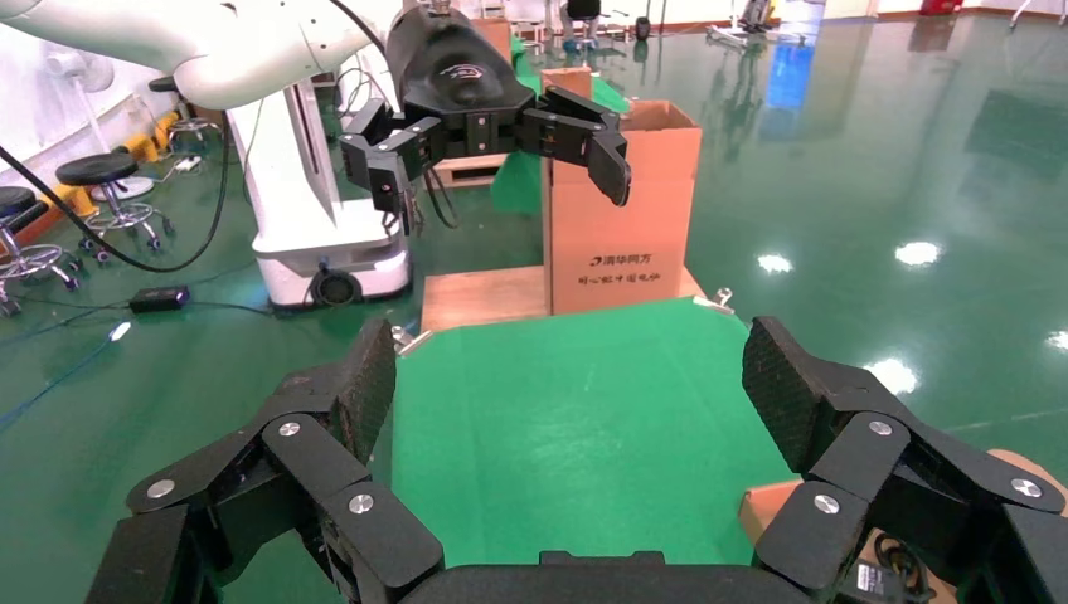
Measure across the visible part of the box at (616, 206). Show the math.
Actual size: about 42.3 cm
Opposite edges: (543, 209), (691, 203)
Size in pixels = sqrt((691 - 543)^2 + (209 - 203)^2) = 148 px
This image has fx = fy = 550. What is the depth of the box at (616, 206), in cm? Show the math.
Distance = focal length * actual size / size in pixels = 550 * 42.3 / 148 = 157.2 cm
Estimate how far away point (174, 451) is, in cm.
165.2
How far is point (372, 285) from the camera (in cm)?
223.2
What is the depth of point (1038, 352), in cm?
170.6
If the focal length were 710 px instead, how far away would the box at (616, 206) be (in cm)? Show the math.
Distance = focal length * actual size / size in pixels = 710 * 42.3 / 148 = 202.9 cm
